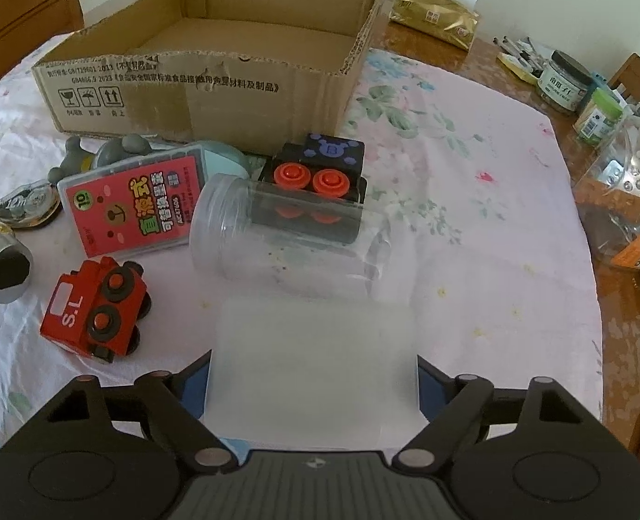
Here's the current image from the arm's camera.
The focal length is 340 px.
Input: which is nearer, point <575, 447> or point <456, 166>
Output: point <575, 447>
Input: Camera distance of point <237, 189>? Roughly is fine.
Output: 16 centimeters
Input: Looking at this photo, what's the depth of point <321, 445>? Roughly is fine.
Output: 11 centimeters
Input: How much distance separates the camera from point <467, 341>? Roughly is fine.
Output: 18 centimeters
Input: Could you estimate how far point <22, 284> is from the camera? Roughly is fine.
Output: 15 centimeters
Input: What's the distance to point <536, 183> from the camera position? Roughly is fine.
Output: 27 centimeters
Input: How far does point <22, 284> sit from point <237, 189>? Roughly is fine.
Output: 15 centimeters
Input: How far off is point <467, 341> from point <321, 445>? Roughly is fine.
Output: 12 centimeters
